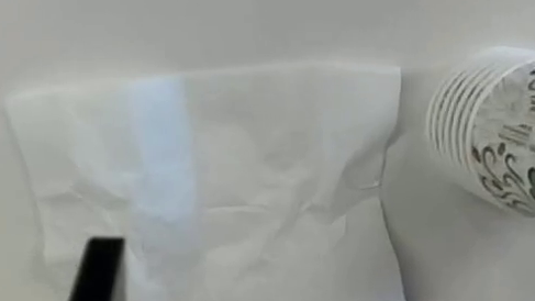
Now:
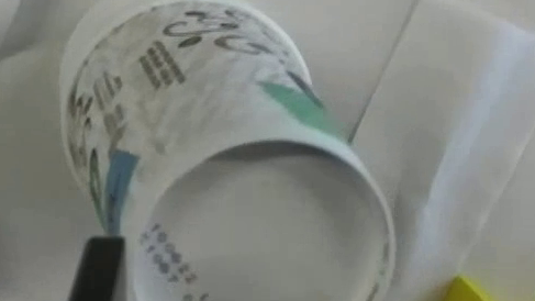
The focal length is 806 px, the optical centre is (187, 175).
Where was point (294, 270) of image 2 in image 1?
out of view
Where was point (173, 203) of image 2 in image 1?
out of view
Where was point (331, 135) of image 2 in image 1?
out of view
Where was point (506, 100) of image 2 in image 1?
out of view
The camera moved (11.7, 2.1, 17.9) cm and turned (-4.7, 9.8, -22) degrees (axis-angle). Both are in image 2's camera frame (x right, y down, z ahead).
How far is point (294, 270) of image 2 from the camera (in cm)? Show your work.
Same point in image 1: out of view, so can't triangulate
Depth by eye ≈ 18.3 cm
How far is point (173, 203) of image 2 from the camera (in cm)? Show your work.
Same point in image 1: out of view, so can't triangulate
Depth by eye ≈ 17.2 cm
